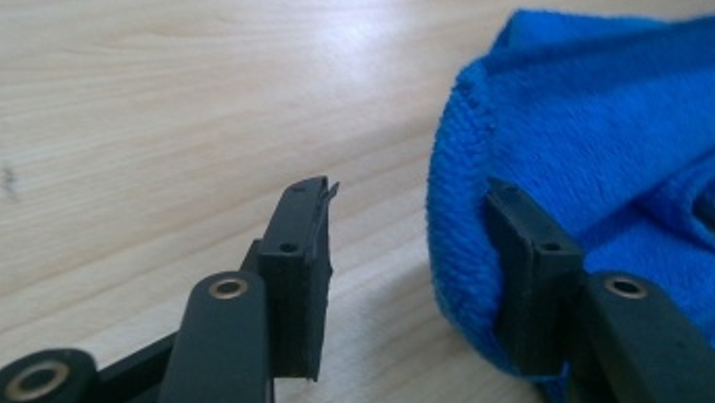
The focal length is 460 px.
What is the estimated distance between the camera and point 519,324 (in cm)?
7.8

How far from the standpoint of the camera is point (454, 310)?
8.6 centimetres

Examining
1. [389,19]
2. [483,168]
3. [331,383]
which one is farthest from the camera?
[389,19]

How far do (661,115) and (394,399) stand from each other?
0.12 metres

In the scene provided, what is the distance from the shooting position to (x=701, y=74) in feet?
0.49

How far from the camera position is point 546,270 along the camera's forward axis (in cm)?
7.4

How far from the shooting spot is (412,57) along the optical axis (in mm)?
210

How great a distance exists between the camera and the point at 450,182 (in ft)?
0.30

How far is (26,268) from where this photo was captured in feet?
0.43

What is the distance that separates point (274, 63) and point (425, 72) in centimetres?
6.8

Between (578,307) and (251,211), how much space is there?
0.11 meters

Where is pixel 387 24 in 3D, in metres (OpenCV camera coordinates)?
(0.015, -0.089, 0.224)

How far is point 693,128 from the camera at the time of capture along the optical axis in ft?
0.48

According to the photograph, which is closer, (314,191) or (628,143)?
(314,191)

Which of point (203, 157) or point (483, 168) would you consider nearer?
point (483, 168)

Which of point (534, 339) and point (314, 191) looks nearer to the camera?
point (534, 339)

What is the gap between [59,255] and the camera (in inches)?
5.26

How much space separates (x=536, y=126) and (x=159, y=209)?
12.1 centimetres

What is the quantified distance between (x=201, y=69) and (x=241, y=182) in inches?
2.48

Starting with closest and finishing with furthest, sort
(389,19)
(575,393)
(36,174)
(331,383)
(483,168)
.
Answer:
(575,393) < (483,168) < (331,383) < (36,174) < (389,19)

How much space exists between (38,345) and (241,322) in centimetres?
9.0

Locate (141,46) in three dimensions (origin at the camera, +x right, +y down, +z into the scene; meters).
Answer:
(-0.093, -0.067, 0.192)

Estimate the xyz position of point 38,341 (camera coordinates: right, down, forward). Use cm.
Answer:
(-8.4, 3.7, 11.9)
